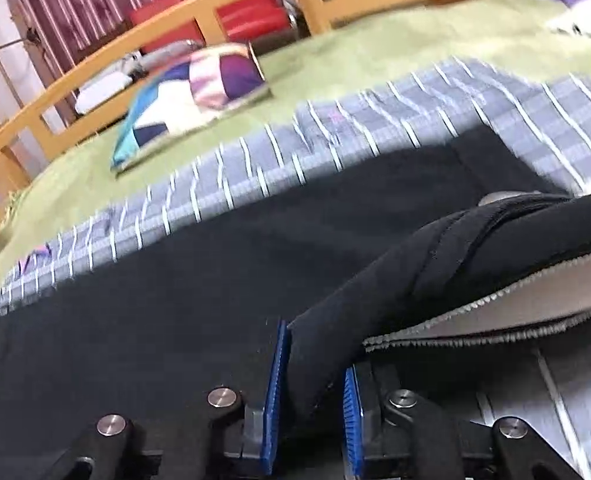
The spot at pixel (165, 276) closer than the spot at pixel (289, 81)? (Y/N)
Y.
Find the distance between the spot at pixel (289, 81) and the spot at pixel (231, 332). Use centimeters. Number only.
57.7
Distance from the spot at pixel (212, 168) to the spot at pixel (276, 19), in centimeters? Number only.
139.6
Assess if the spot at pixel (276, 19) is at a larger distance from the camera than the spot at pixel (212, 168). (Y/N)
Y.
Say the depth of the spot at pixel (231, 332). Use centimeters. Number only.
26.9
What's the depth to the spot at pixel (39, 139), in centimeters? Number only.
94.6
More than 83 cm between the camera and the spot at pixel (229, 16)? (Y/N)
Y.
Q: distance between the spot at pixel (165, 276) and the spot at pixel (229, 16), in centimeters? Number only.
194.6
